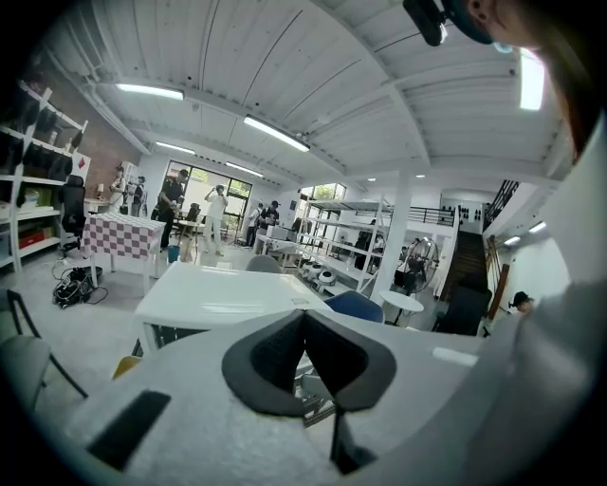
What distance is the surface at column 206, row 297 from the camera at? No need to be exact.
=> about 0.25 m
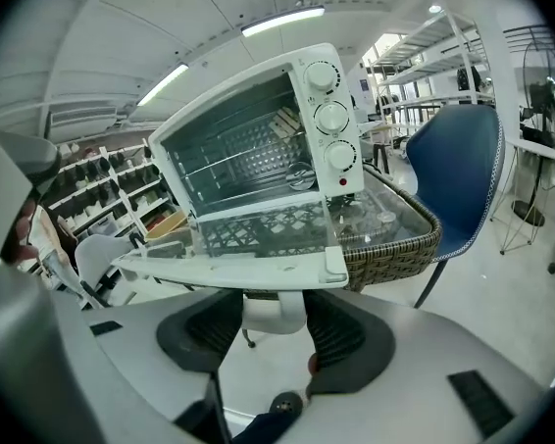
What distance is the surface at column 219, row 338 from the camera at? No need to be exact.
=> about 0.07 m
